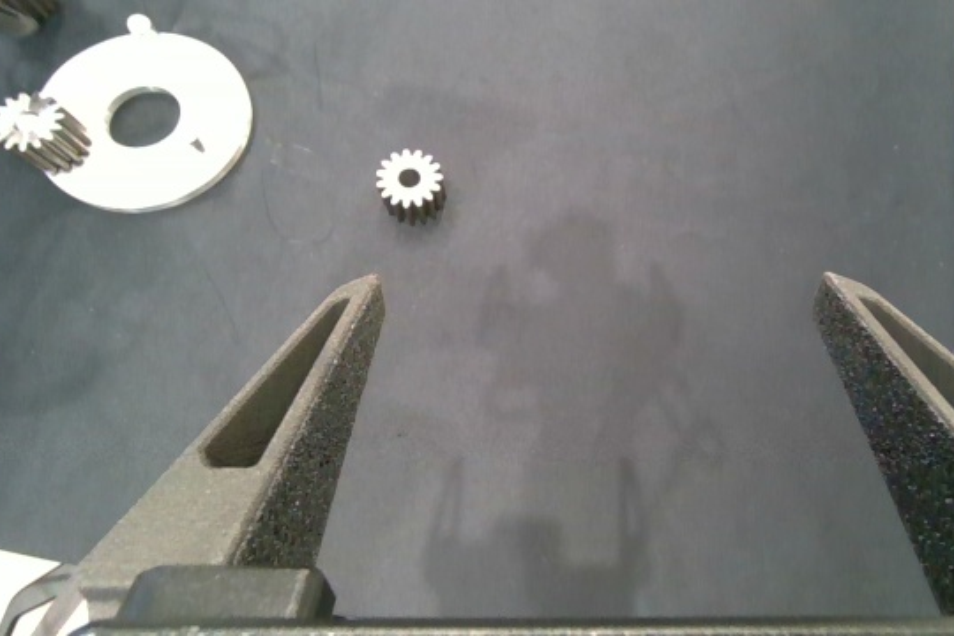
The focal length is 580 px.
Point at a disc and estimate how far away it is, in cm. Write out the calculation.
Pixel: (212, 131)
Edges: (54, 184), (229, 60)
Span in pixels = √((229 − 54)² + (184 − 60)²) = 214 px
True span ≈ 13.9 cm
Depth = focal length × true span ÷ span in pixels = 580 × 13.9 ÷ 214 = 37.7 cm
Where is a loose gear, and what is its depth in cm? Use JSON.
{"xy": [408, 181], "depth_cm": 37.9}
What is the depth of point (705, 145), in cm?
42.1
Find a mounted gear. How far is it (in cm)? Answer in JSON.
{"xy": [30, 129], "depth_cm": 35.1}
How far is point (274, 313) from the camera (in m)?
0.36
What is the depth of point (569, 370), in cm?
36.8
